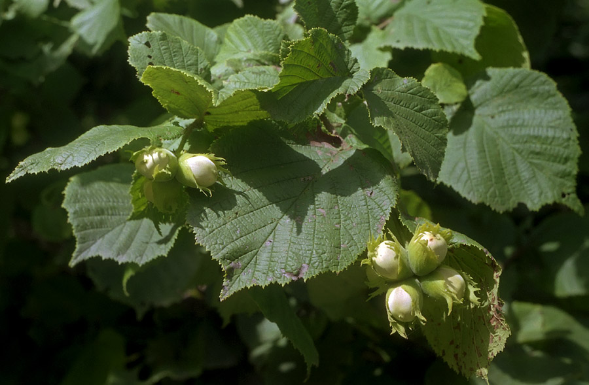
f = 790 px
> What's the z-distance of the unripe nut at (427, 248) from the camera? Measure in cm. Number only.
32.4
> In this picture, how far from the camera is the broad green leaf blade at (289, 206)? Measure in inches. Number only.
13.4
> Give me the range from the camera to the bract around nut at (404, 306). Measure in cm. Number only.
31.9
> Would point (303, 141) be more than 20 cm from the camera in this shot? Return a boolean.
true
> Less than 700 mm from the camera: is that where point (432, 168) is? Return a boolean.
true
